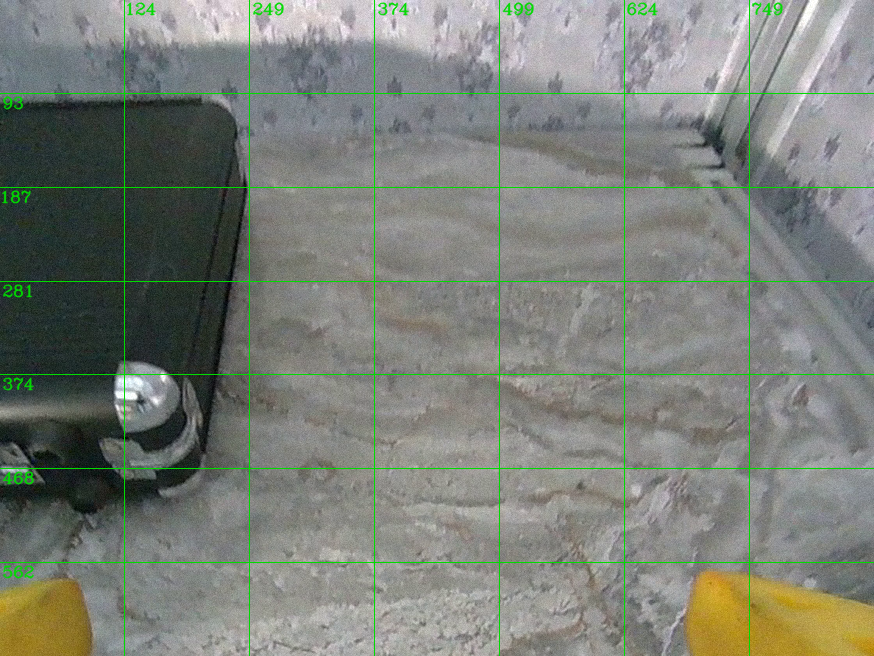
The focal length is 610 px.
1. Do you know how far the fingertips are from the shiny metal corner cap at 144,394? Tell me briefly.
12.4 centimeters from the fingertips.
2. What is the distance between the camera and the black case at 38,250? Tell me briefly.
Close to 22.4 centimeters.
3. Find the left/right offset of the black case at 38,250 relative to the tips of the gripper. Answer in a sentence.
That's 12.8 centimeters left.
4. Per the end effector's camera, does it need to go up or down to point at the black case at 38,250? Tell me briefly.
Up, in the camera frame.
